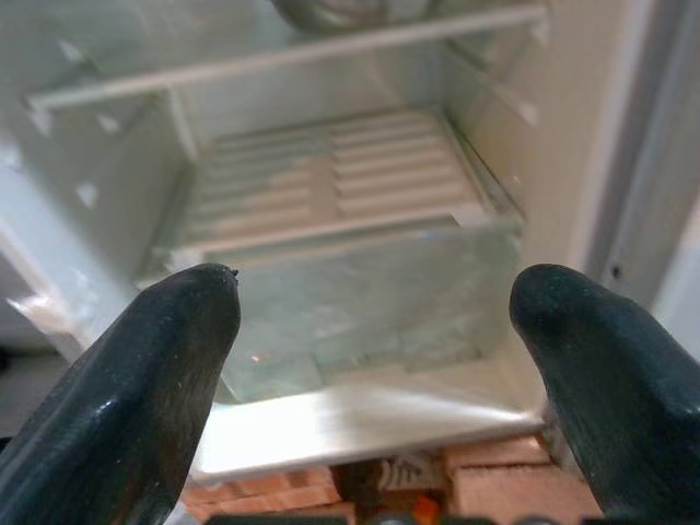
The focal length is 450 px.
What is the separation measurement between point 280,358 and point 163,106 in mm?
347

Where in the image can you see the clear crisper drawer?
(361,305)

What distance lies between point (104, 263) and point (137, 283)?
4.9 cm

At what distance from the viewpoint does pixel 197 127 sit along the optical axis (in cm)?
60.1

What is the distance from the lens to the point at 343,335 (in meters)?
0.520

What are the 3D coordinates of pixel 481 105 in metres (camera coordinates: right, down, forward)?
(0.142, -0.169, 0.470)

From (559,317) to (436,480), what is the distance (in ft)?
2.279

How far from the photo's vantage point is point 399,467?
0.716 m

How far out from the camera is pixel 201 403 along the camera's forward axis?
84 millimetres

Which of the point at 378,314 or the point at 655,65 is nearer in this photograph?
the point at 655,65

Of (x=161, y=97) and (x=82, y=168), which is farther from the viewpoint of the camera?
(x=161, y=97)

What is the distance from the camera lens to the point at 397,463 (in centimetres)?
72.3

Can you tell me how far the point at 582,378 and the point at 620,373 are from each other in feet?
0.037

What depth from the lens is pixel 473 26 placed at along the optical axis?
1.059 ft

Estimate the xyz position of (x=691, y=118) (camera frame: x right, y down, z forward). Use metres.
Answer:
(0.183, -0.078, 0.233)

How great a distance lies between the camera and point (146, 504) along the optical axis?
6.4 centimetres

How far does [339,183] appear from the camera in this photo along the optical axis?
1.552 feet

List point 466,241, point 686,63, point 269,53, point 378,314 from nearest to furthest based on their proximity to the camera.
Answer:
point 686,63 → point 269,53 → point 466,241 → point 378,314
